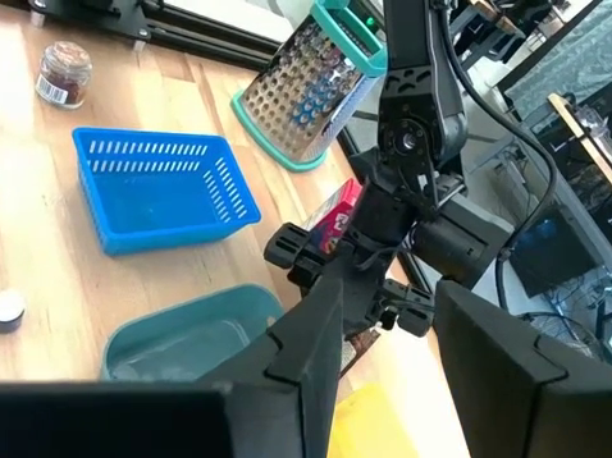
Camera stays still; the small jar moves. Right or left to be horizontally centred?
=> right
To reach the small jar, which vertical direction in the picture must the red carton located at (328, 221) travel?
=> up
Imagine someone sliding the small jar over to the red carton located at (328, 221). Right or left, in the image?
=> right
